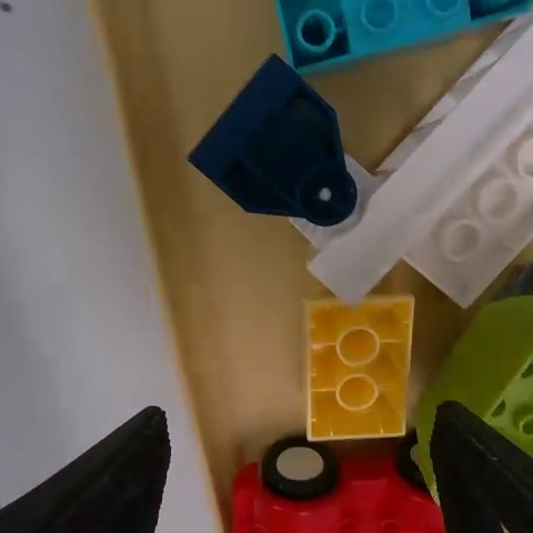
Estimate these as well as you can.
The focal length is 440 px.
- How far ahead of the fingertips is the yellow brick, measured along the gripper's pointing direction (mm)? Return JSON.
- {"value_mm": 41}
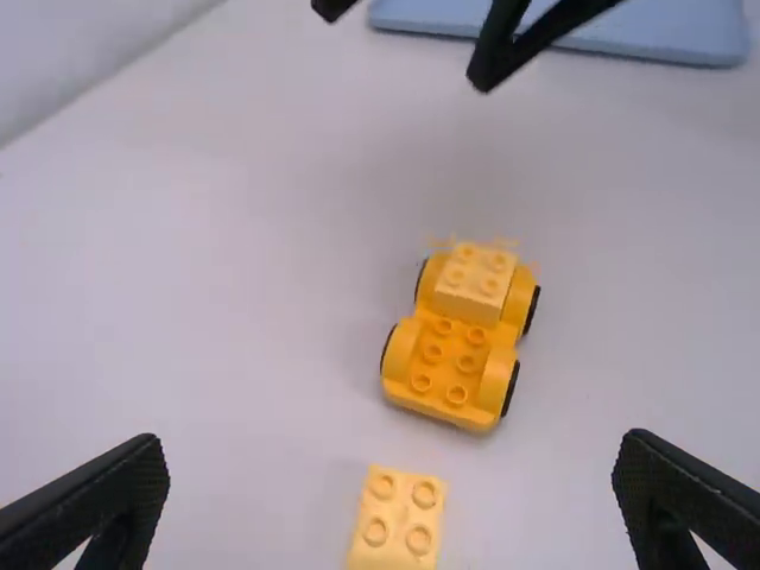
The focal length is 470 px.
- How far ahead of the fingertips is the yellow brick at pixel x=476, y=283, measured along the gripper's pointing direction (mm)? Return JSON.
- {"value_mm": 122}
